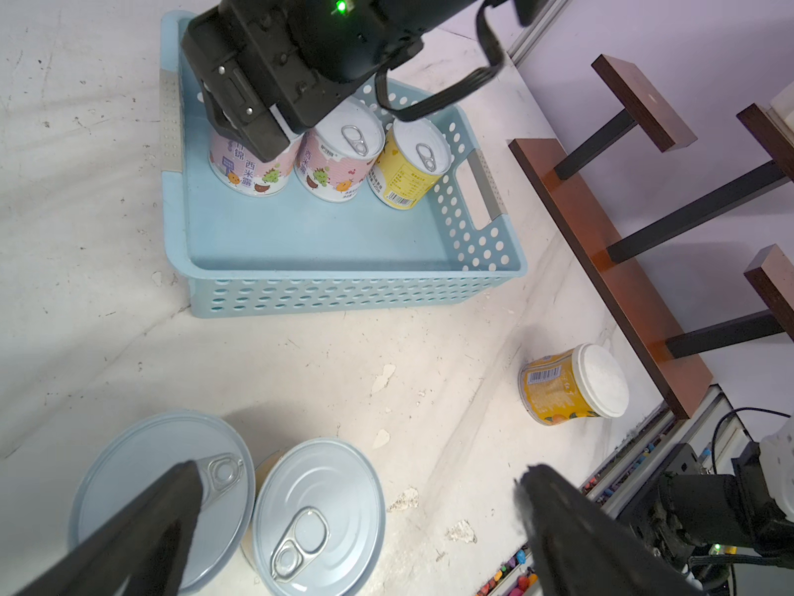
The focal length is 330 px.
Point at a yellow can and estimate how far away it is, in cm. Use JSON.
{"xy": [414, 160], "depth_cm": 33.8}
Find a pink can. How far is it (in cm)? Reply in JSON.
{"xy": [341, 147], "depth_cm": 29.8}
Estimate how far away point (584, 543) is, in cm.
7.3
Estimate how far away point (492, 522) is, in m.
0.290
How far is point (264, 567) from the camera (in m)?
0.161
